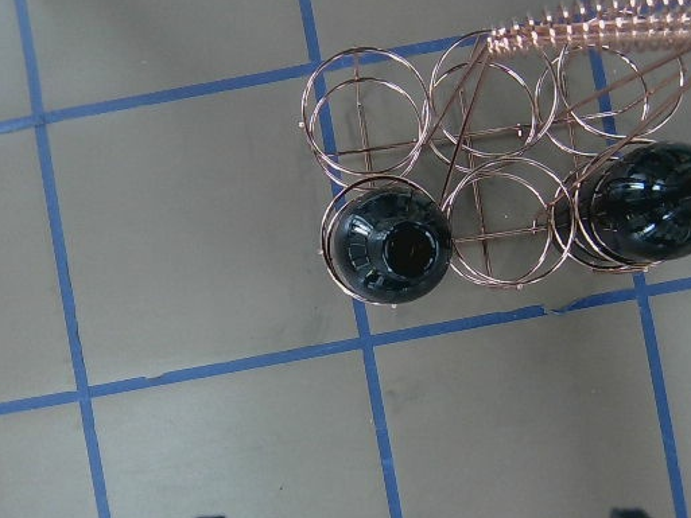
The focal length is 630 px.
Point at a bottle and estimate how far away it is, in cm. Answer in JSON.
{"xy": [389, 242], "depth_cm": 27.7}
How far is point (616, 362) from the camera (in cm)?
53.1
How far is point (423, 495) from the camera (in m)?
0.530
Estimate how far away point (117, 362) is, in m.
0.533
